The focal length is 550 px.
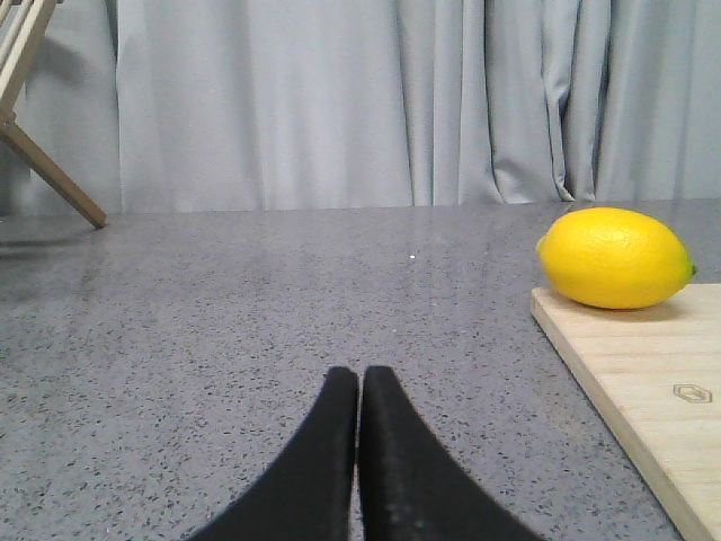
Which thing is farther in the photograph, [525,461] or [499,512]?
[525,461]

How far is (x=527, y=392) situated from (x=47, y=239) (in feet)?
1.787

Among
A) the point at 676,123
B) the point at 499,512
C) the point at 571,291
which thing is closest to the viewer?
the point at 499,512

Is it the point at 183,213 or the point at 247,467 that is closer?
the point at 247,467

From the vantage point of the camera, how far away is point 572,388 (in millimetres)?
310

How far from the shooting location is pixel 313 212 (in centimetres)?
69.9

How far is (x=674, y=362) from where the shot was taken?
29.9 cm

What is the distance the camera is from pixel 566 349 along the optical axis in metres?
0.328

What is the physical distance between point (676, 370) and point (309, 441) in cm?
27.1

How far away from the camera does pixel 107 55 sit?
2.171ft

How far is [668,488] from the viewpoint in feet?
0.717

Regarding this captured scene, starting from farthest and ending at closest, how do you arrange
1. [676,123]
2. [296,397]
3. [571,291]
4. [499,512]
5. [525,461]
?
[676,123] → [571,291] → [296,397] → [525,461] → [499,512]

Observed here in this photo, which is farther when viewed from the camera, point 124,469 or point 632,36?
point 632,36

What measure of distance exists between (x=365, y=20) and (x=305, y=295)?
0.369 metres

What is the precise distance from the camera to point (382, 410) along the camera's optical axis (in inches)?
3.65

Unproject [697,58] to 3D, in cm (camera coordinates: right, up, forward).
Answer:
(41.9, 23.6, 69.8)

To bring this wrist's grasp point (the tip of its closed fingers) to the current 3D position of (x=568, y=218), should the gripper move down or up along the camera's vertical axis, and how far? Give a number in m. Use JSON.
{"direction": "up", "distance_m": 0.053}

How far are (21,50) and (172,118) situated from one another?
0.602 ft

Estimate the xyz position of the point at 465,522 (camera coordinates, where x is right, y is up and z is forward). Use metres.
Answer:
(0.012, -0.032, 0.065)

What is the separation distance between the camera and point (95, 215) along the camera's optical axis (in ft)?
2.086

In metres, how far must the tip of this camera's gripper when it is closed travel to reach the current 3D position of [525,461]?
0.170

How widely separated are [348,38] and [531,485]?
1.809 feet

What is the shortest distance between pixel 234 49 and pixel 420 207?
295 mm

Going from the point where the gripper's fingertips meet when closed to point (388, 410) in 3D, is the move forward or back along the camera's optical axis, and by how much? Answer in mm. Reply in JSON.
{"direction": "back", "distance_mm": 23}

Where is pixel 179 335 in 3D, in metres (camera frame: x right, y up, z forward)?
(-0.125, -0.060, 0.385)

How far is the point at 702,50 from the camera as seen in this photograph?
0.695 meters

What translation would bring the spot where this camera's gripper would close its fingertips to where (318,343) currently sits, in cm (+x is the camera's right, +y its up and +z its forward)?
(-2.8, -3.0, 25.3)
